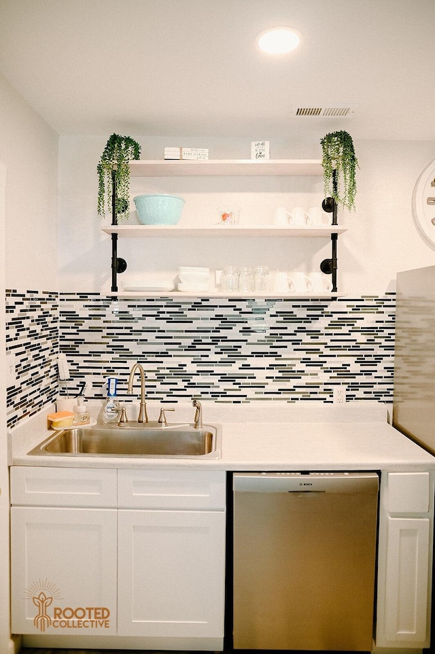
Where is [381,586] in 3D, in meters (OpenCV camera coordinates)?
(0.70, 1.11, 1.97)

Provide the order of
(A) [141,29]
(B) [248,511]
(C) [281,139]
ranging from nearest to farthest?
(A) [141,29], (B) [248,511], (C) [281,139]

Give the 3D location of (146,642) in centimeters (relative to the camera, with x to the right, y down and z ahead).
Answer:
(-31, 139, 202)

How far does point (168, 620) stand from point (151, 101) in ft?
7.54

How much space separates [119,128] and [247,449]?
1.77 meters

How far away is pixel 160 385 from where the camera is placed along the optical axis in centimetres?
257

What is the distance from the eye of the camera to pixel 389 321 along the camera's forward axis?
101 inches

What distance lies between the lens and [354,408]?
2559 mm

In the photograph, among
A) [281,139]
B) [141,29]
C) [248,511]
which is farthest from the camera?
[281,139]

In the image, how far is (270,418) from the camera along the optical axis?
256cm

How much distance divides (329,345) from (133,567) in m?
1.48

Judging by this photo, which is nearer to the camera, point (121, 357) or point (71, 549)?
point (71, 549)

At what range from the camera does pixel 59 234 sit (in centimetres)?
255

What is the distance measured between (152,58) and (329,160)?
0.99 m

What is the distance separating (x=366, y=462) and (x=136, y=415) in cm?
123

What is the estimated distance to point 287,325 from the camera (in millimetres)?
2561

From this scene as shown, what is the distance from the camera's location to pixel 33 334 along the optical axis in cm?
224

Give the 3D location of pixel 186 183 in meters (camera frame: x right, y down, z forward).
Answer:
(-0.17, -0.80, 2.55)

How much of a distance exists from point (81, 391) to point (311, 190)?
5.58 ft

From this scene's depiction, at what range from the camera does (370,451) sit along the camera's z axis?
2088mm

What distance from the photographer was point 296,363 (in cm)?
258

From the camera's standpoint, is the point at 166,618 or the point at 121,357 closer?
the point at 166,618

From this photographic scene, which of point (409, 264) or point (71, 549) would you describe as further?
point (409, 264)
